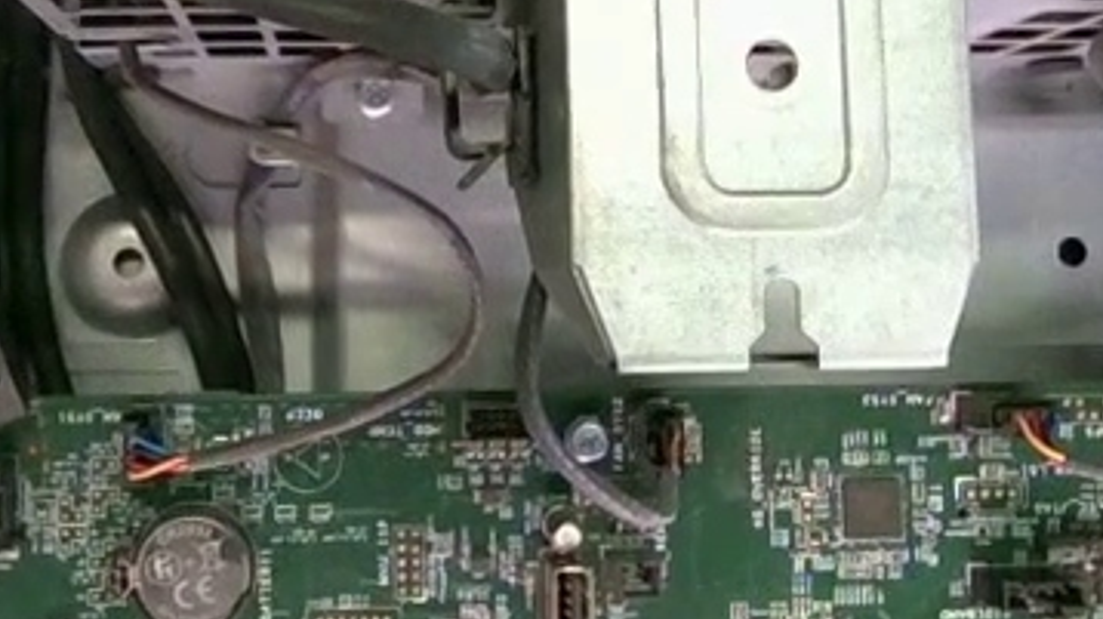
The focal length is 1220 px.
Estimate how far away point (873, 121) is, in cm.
14.2
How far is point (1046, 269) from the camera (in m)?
0.239
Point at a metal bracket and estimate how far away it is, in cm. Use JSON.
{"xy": [756, 186], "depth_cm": 14.1}
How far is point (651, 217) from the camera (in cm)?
14.1
